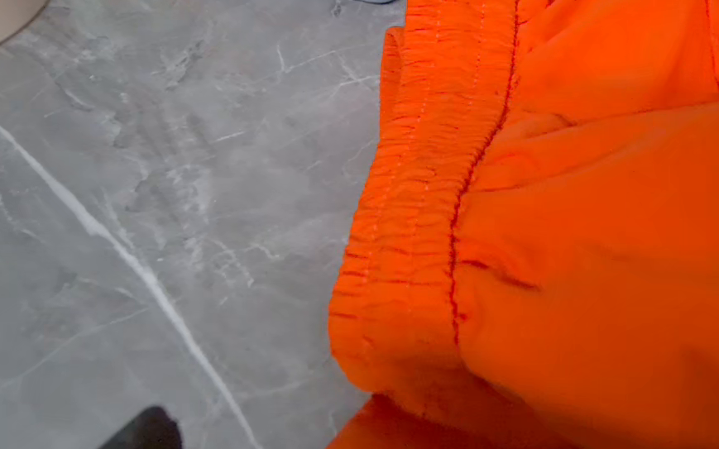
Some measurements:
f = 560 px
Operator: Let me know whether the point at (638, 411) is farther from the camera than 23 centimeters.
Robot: no
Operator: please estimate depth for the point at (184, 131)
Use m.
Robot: 0.294
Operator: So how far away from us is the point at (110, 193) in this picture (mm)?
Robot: 279
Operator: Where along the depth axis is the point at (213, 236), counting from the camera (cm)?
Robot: 25.7
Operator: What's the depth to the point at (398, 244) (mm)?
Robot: 169
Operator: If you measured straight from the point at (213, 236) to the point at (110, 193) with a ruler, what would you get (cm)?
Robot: 5.9
